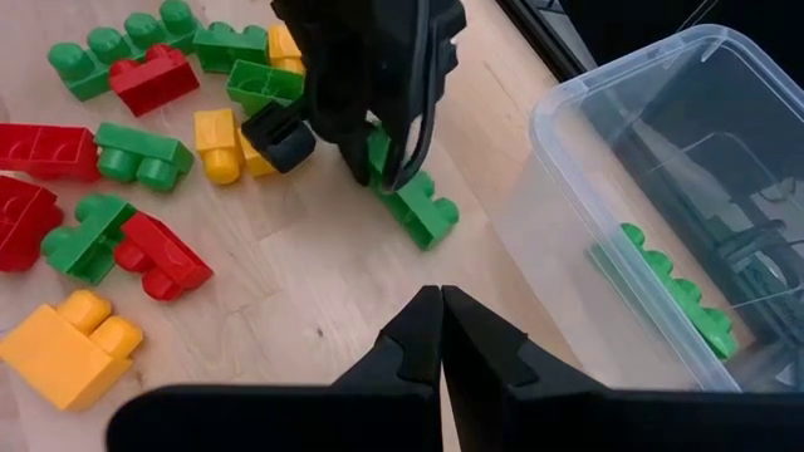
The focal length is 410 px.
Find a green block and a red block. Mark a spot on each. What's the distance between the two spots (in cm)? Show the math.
Green block: pixel (143, 156), depth ≈ 31.9 cm
Red block: pixel (148, 83), depth ≈ 34.3 cm
Gap in the image plane ≈ 6.8 cm
Depth gap = 34.3 − 31.9 = 2.4 cm
Total distance = √(gap in the image plane² + depth gap²) = √(6.8² + 2.4²) = 7.2 cm
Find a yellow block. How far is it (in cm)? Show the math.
Pixel: (68, 347)
Edges: (34, 313), (113, 382)
Size in pixels = √((113 − 34)² + (382 − 313)²) = 105 px
Real size ≈ 6.9 cm
Distance from the camera = focal length × real size ÷ size in pixels = 410 × 6.9 ÷ 105 = 26.9 cm
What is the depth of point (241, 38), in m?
0.364
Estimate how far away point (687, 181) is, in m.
0.343
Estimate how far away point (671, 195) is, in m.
0.363
